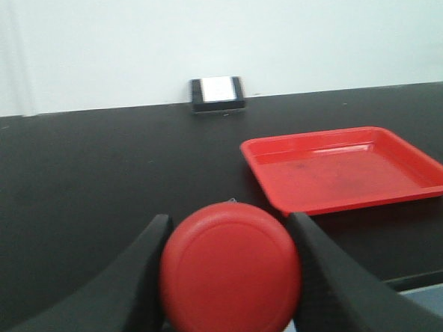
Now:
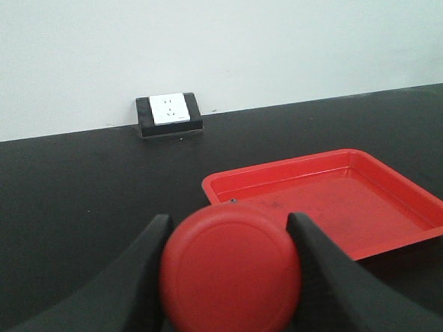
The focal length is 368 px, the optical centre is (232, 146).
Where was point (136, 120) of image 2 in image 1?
[189, 98]
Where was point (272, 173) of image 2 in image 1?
[301, 142]
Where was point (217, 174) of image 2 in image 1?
[254, 140]
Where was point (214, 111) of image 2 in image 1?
[258, 94]
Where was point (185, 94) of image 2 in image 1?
[233, 77]
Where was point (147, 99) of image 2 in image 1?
[199, 80]
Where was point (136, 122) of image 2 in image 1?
[189, 100]
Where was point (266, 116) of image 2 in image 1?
[303, 100]
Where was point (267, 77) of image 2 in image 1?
[306, 65]
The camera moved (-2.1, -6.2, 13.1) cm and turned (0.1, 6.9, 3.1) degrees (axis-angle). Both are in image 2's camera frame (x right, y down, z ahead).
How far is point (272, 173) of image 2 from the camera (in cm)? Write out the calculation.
In image 1: (301, 142)
Lens distortion: small
Without the rotation = (301, 142) rotated by (-0.1, -6.9, -3.1) degrees = (256, 140)
Disparity in y = 140 − 173 = -33 px
Pixels from centre = 140 − 146 = -6 px
Depth = (focal length × move down − pixels from centre × move ahead) / disparity = (368 × (-6.2) − (-6) × 13.1) / (-33) = (-2281.6 − (-78.6)) / (-33) = -2203 / (-33) = 66.8 cm
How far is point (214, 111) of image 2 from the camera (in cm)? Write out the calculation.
In image 1: (258, 94)
Lens distortion: small
Without the rotation = (258, 94) rotated by (-0.1, -6.9, -3.1) degrees = (211, 95)
Disparity in y = 95 − 111 = -16 px
Pixels from centre = 95 − 146 = -51 px
Depth = (focal length × move down − pixels from centre × move ahead) / disparity = (368 × (-6.2) − (-51) × 13.1) / (-16) = (-2281.6 − (-668.1)) / (-16) = -1613.5 / (-16) = 100.8 cm
